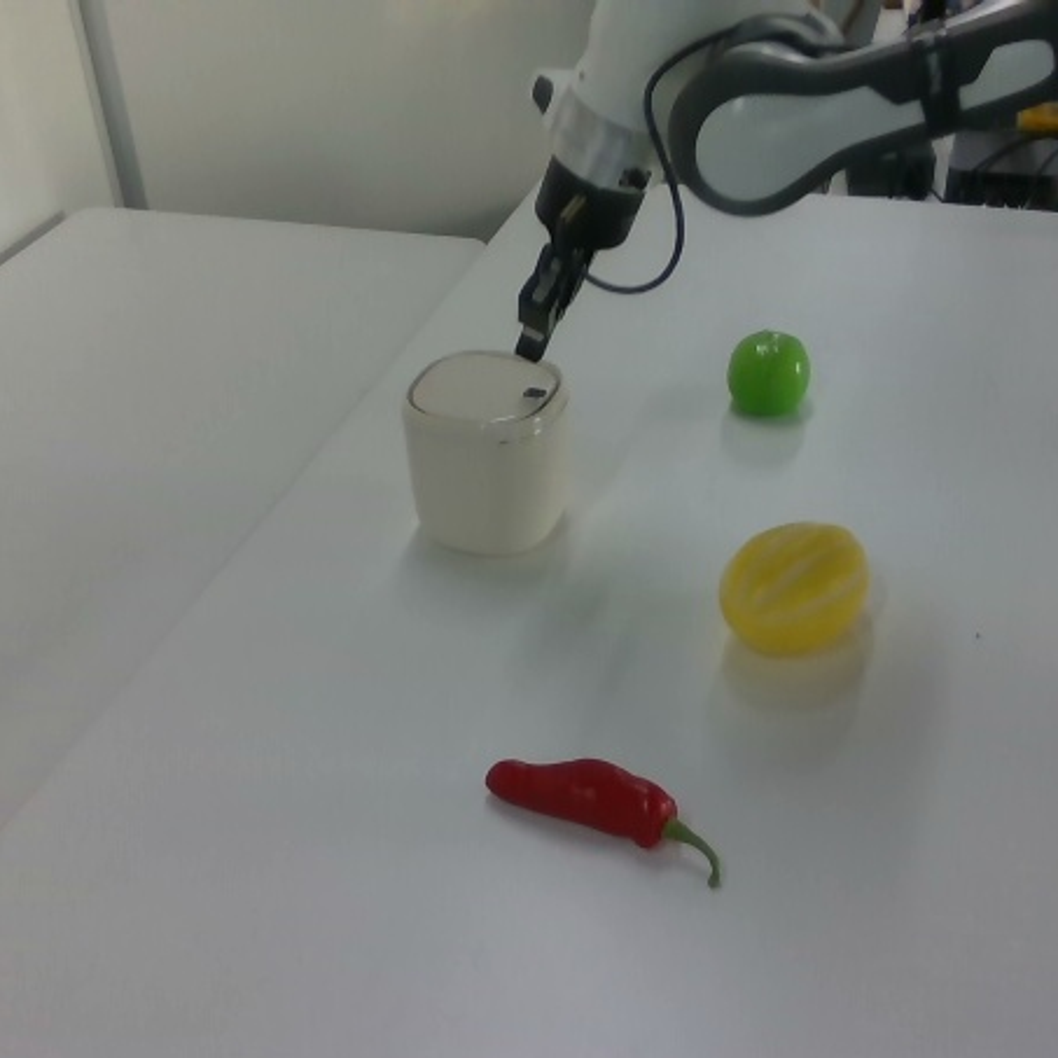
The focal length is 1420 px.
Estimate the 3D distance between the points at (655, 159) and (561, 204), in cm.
7.6
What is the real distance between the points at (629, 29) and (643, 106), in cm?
5.3
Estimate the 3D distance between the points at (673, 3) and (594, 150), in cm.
11.4
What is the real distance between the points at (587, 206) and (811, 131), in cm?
20.6
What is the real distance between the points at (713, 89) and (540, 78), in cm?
21.7
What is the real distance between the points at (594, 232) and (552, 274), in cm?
4.5
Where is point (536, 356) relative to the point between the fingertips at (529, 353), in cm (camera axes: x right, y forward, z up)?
0.5, -1.0, -0.3
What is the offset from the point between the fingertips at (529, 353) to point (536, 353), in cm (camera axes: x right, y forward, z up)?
0.5, -1.4, -0.2
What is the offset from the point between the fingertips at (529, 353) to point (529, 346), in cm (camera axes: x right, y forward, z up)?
-0.1, -1.8, 0.3
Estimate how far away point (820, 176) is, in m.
0.879
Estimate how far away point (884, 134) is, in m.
0.854
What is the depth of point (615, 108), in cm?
96.6
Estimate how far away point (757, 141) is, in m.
0.861
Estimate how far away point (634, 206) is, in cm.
103.4
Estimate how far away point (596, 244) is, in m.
1.046
